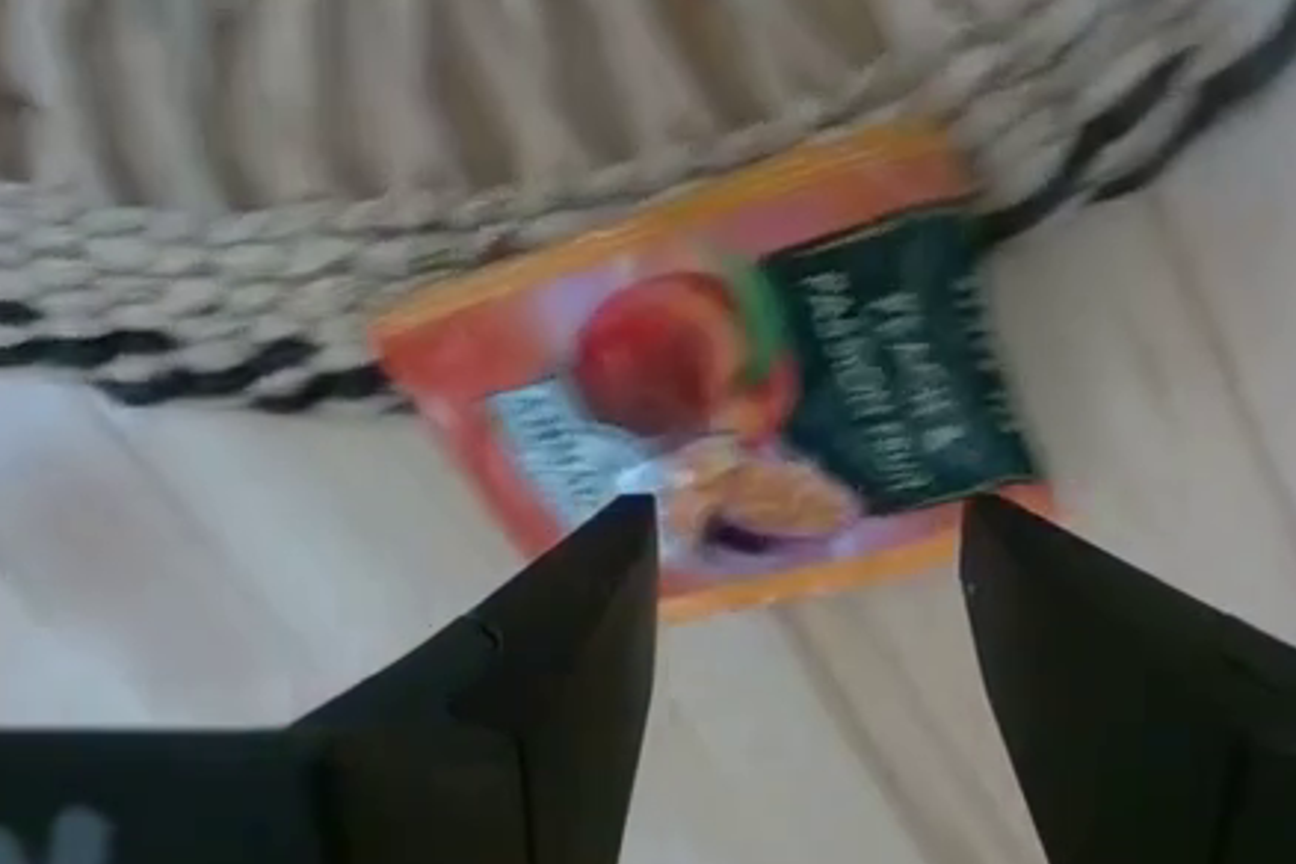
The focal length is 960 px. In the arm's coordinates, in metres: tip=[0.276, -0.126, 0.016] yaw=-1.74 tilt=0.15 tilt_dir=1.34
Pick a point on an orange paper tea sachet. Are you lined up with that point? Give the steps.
Orange paper tea sachet: pixel (726, 356)
Spot straight below the gripper: (818, 462)
Error right in the picture ≈ -0.012 m
Error up in the picture ≈ 0.014 m
Picture right, in the arm's axes = (cos(yaw), sin(yaw)) = (cos(-1.74), sin(-1.74)) = (-0.168, -0.986)
Picture up, in the arm's axes = (-sin(yaw), cos(yaw)) = (0.986, -0.168)
Move = error right · picture right + error up · picture up = -0.012 · (-0.168, -0.986) + 0.014 · (0.986, -0.168) = (0.016, 0.009) m
Target = tip + move = (0.276, -0.126) + (0.016, 0.009) = (0.292, -0.117) m
Distance to move = √(0.016² + 0.009²) = 0.018 m
Lined up (within 0.02 m)? 0.018 < 0.02, so yes
